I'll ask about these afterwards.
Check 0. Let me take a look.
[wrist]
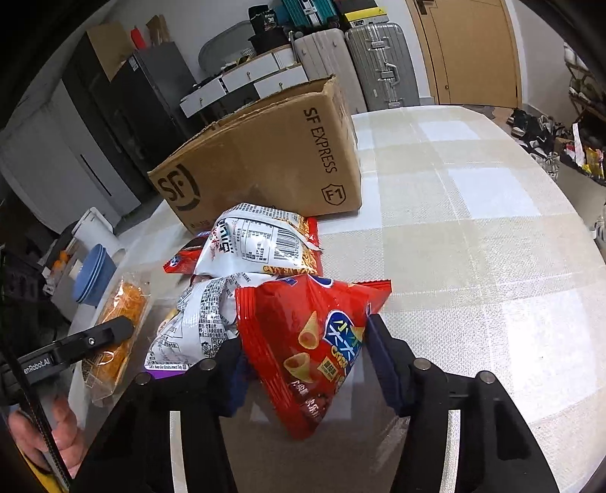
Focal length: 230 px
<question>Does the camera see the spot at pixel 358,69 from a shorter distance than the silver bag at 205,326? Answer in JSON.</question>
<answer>{"estimate": false}</answer>
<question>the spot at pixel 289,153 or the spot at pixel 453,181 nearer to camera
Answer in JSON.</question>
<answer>{"estimate": "spot at pixel 289,153"}</answer>
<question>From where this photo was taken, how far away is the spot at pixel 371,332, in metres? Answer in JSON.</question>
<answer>{"estimate_m": 0.108}</answer>
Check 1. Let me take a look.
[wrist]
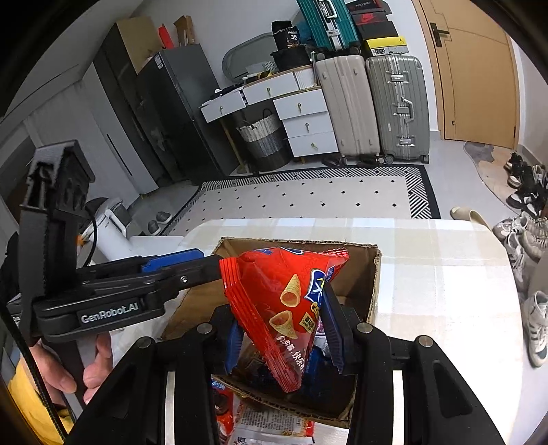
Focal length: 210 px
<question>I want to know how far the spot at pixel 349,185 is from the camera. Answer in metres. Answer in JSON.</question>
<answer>{"estimate_m": 1.407}</answer>
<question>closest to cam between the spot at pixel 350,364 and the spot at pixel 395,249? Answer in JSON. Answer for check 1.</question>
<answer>{"estimate": "spot at pixel 350,364"}</answer>
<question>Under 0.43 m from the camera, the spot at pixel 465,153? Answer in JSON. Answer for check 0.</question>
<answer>{"estimate": true}</answer>
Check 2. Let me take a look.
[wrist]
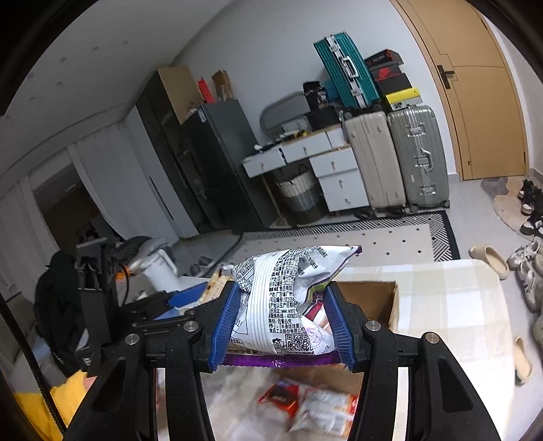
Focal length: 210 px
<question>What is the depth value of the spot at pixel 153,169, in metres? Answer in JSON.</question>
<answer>{"estimate_m": 3.068}</answer>
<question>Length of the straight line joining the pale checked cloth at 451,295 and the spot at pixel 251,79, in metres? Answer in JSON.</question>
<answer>{"estimate_m": 2.794}</answer>
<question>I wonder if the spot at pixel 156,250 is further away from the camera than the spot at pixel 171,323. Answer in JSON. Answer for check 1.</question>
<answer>{"estimate": true}</answer>
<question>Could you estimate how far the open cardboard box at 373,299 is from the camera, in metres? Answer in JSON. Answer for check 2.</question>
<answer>{"estimate_m": 0.346}</answer>
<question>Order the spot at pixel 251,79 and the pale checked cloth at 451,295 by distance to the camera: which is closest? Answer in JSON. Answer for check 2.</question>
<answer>{"estimate": "pale checked cloth at 451,295"}</answer>
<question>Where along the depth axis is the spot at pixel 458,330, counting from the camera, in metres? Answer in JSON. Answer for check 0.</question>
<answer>{"estimate_m": 0.124}</answer>
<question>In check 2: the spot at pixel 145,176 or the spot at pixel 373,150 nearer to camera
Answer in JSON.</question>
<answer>{"estimate": "spot at pixel 373,150"}</answer>
